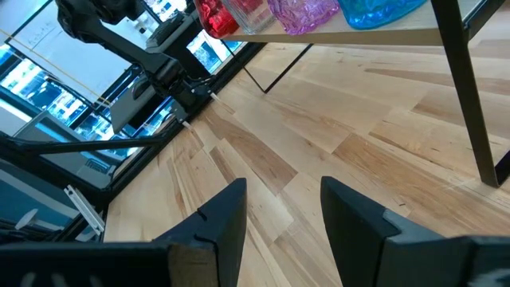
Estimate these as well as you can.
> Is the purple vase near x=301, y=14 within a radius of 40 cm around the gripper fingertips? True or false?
True
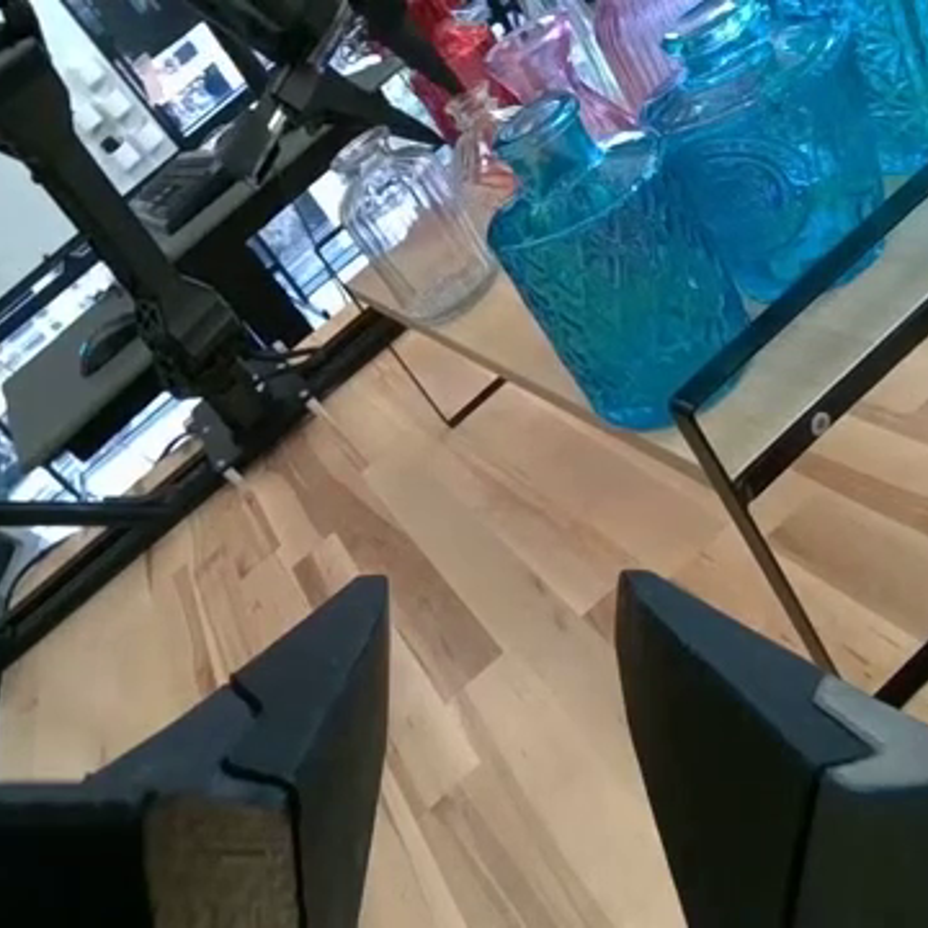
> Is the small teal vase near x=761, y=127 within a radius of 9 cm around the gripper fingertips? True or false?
False
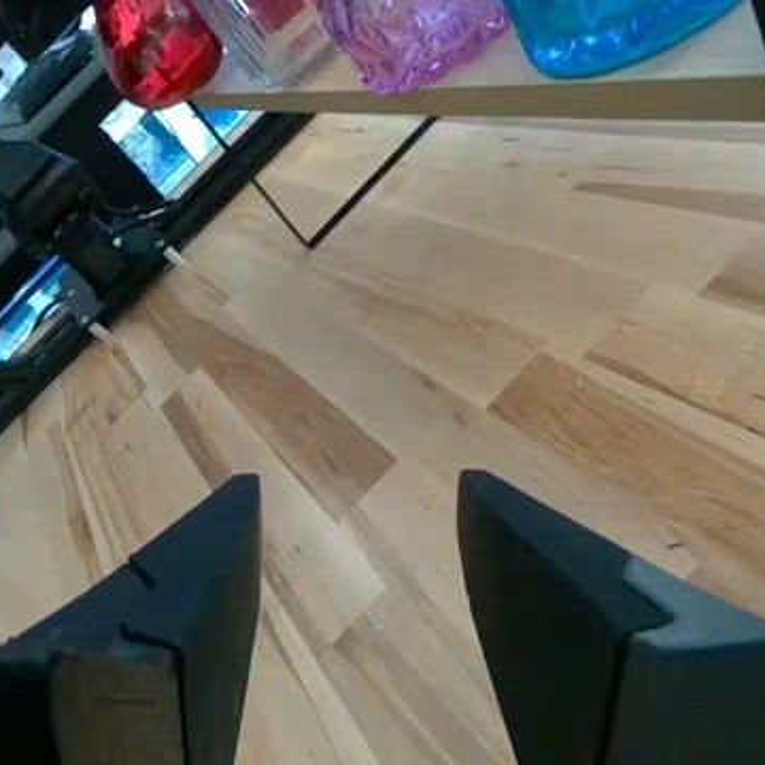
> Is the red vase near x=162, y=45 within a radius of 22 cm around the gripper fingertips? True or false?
False
